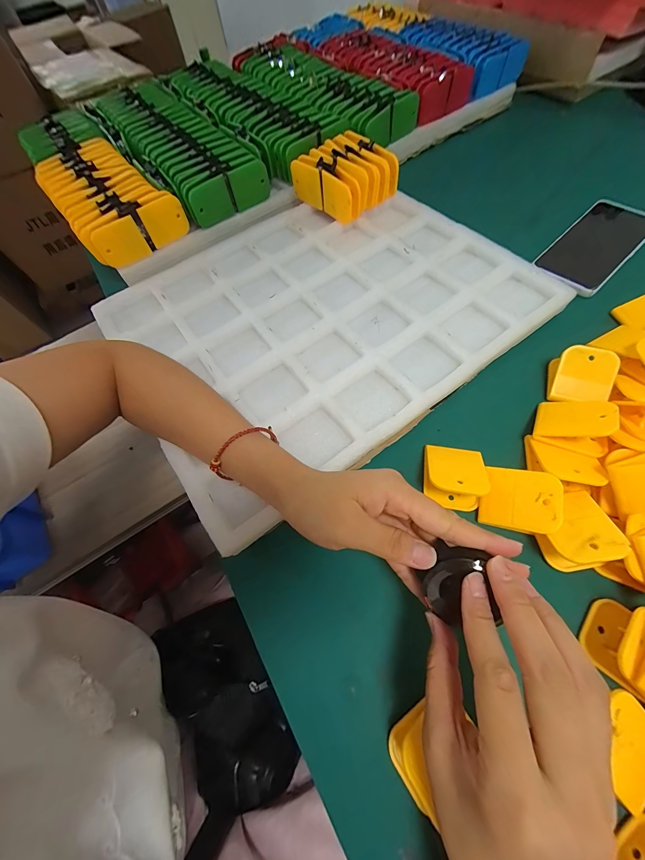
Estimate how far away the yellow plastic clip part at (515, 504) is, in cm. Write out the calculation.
Endpoints: (479, 500), (564, 500)
Actual span ≈ 6.7 cm
Apparent span = 564 - 479 = 85 px
Focal length ≈ 310 px
Depth = focal length × actual span / apparent span = 310 × 6.7 / 85 = 24.4 cm
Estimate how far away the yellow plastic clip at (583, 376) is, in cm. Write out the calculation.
Endpoints: (548, 372), (618, 372)
Actual span ≈ 6.6 cm
Apparent span = 618 - 548 = 70 px
Depth = focal length × actual span / apparent span = 310 × 6.6 / 70 = 29.2 cm
